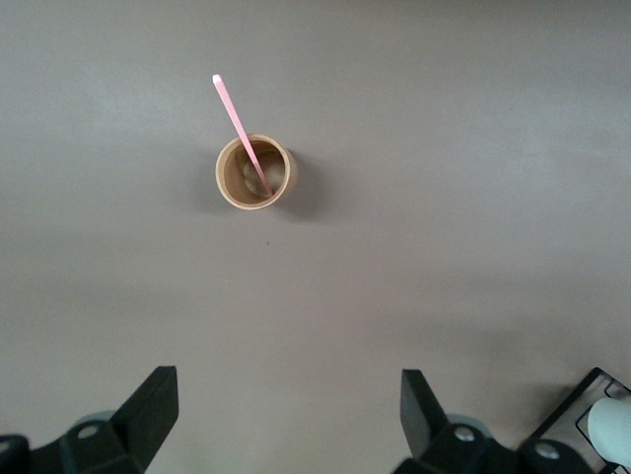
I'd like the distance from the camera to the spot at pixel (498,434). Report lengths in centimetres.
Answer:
60.5 cm
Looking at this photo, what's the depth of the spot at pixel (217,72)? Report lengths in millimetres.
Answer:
519 mm
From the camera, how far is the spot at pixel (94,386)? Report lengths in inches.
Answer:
23.8 in
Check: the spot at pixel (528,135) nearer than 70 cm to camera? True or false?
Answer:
true
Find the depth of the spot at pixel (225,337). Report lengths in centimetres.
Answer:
58.6 cm
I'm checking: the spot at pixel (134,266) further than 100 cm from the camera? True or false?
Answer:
false
